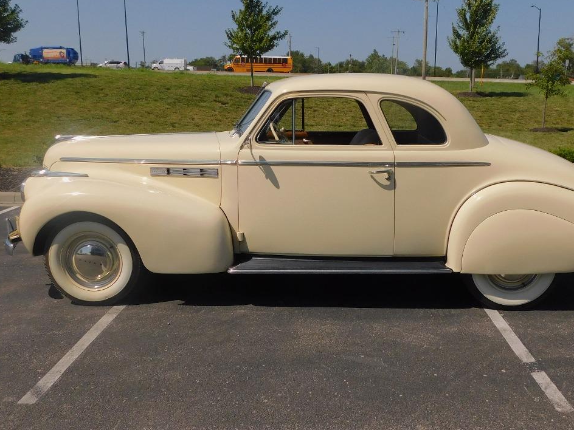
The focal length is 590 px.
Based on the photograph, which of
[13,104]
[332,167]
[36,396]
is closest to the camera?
[36,396]

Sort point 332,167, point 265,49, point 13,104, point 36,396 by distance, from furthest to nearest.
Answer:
1. point 265,49
2. point 13,104
3. point 332,167
4. point 36,396

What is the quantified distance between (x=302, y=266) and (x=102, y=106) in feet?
68.2

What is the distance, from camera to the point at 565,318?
4.62 m

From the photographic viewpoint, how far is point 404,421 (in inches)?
127

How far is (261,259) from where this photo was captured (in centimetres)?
480

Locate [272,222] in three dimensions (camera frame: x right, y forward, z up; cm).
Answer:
(-12, 475, -6)

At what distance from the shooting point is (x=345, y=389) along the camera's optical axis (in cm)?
358

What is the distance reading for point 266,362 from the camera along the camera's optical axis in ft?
12.9

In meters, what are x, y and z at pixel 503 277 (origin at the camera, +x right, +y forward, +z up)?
(1.78, 4.76, -0.51)

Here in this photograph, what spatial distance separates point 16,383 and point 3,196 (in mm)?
6285

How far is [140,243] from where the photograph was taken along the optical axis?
4.69m

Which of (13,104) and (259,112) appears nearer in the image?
(259,112)

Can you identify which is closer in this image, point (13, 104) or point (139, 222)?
point (139, 222)

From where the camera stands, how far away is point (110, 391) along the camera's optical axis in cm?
362

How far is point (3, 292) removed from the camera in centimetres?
534

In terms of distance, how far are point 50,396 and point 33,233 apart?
5.39ft

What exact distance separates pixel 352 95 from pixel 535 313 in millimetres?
2343

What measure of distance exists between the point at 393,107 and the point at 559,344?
2.21 metres

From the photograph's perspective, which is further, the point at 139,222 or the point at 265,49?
the point at 265,49

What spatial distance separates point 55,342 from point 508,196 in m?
3.51

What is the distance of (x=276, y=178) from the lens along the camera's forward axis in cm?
467

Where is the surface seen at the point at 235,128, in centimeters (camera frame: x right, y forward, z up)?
(-45, 518, 76)
